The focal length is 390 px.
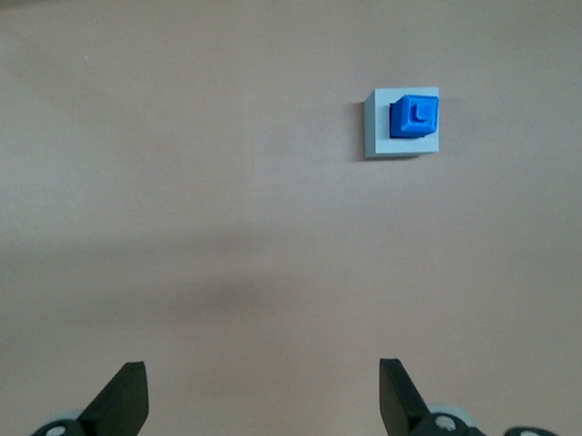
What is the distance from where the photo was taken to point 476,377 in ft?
2.15

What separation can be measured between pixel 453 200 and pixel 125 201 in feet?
1.75

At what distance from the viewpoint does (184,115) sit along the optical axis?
0.63 meters

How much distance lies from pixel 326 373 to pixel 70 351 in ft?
1.41

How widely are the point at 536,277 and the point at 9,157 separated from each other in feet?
2.91

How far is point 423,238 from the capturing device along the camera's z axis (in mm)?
640

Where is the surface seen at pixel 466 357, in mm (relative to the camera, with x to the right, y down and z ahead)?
(296, 235, 653)

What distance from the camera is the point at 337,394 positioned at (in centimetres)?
65.8

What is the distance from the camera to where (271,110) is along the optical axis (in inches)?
24.70

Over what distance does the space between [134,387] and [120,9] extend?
655 mm

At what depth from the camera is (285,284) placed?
645 millimetres

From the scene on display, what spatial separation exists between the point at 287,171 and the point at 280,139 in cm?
5.2

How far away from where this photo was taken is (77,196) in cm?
63.4

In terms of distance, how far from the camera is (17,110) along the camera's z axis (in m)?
0.62

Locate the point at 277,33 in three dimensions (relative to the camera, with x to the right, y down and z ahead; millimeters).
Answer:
(-22, -292, 619)

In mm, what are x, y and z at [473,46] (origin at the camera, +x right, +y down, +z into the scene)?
(290, -273, 621)

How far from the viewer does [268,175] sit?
63.4 centimetres

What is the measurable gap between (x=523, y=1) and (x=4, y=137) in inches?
33.63
